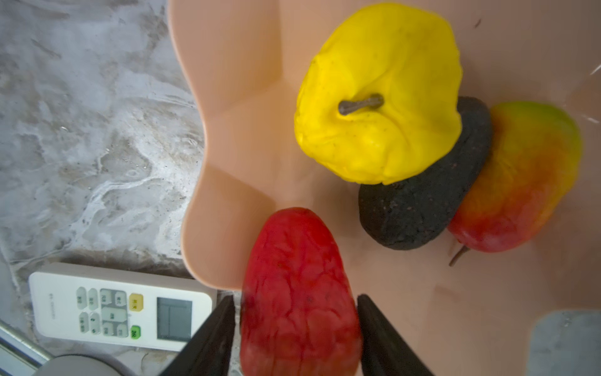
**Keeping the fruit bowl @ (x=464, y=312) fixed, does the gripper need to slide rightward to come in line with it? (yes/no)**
Yes.

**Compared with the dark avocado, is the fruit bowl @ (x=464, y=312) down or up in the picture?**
down

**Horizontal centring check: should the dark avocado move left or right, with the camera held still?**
left

